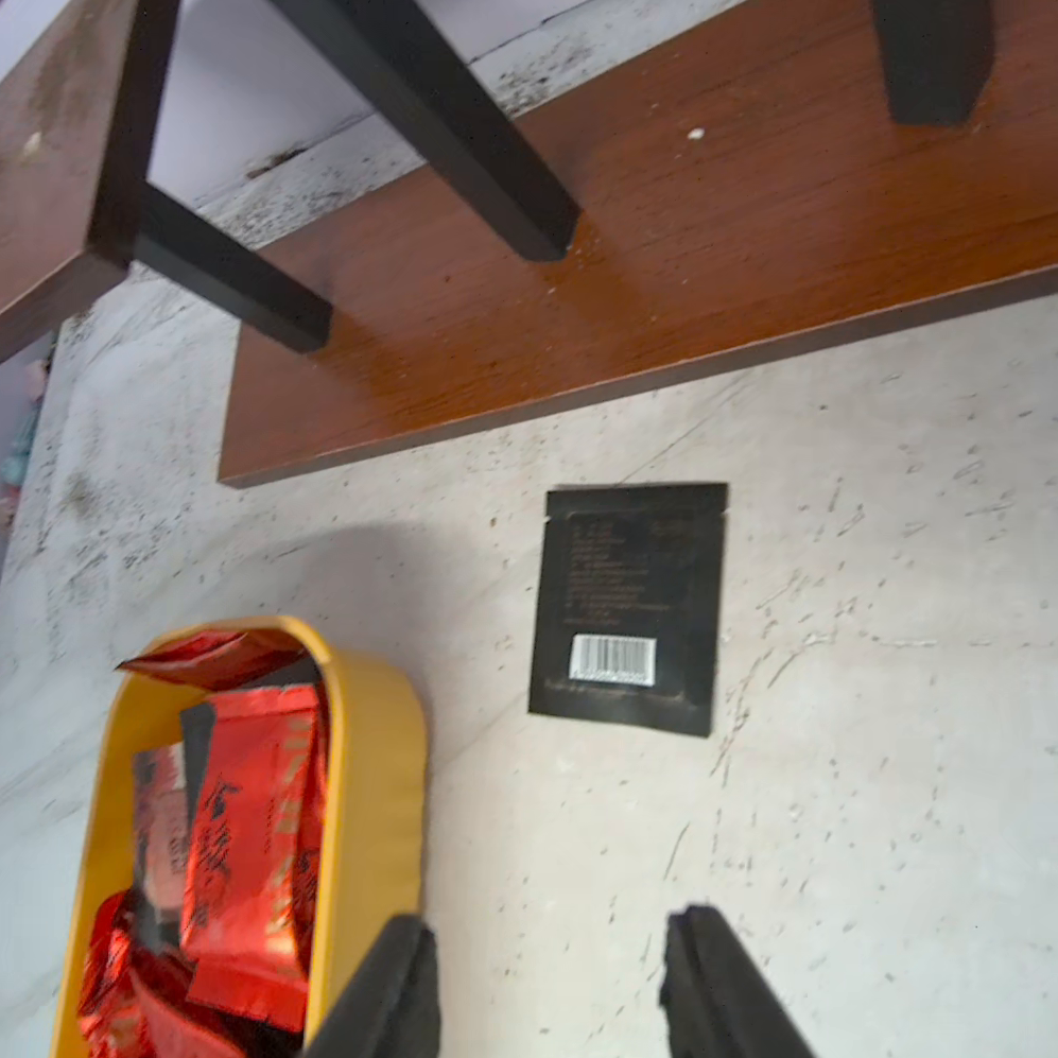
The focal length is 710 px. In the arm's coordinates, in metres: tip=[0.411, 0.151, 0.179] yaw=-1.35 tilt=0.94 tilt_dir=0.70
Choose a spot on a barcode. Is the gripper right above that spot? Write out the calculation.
Barcode: pixel (609, 659)
Spot straight below the gripper: (823, 872)
Offset right in the image ≈ -0.070 m
Offset up in the image ≈ 0.068 m
Image right, in the arm's axes = (cos(yaw), sin(yaw)) = (cos(-1.35), sin(-1.35)) = (0.219, -0.976)
Image up, in the arm's axes = (-sin(yaw), cos(yaw)) = (0.976, 0.219)
Move = offset right × image right + offset up × image up = -0.070 × (0.219, -0.976) + 0.068 × (0.976, 0.219) = (0.051, 0.083) m
Goal = tip + move = (0.411, 0.151) + (0.051, 0.083) = (0.462, 0.234) m
Length of the move = √(0.051² + 0.083²) = 0.097 m
Lined up (within 0.02 m)? 0.097 ≥ 0.02, so no
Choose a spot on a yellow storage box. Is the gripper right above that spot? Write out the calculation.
Yellow storage box: pixel (369, 877)
Spot straight below the gripper: (823, 872)
Offset right in the image ≈ -0.153 m
Offset up in the image ≈ -0.007 m
Image right, in the arm's axes = (cos(yaw), sin(yaw)) = (cos(-1.35), sin(-1.35)) = (0.219, -0.976)
Image up, in the arm's axes = (-sin(yaw), cos(yaw)) = (0.976, 0.219)
Move = offset right × image right + offset up × image up = -0.153 × (0.219, -0.976) + (-0.007) × (0.976, 0.219) = (-0.040, 0.148) m
Goal = tip + move = (0.411, 0.151) + (-0.040, 0.148) = (0.371, 0.299) m
Length of the move = √((-0.040)² + 0.148²) = 0.153 m
Lined up (within 0.02 m)? 0.153 ≥ 0.02, so no
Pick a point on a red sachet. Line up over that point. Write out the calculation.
Red sachet: pixel (249, 859)
Spot straight below the gripper: (823, 872)
Offset right in the image ≈ -0.180 m
Offset up in the image ≈ 0.000 m
Image right, in the arm's axes = (cos(yaw), sin(yaw)) = (cos(-1.35), sin(-1.35)) = (0.219, -0.976)
Image up, in the arm's axes = (-sin(yaw), cos(yaw)) = (0.976, 0.219)
Move = offset right × image right + offset up × image up = -0.180 × (0.219, -0.976) + 0.000 × (0.976, 0.219) = (-0.039, 0.176) m
Goal = tip + move = (0.411, 0.151) + (-0.039, 0.176) = (0.372, 0.327) m
Length of the move = √((-0.039)² + 0.176²) = 0.180 m
Lined up already (within 0.02 m)? 0.180 ≥ 0.02, so no
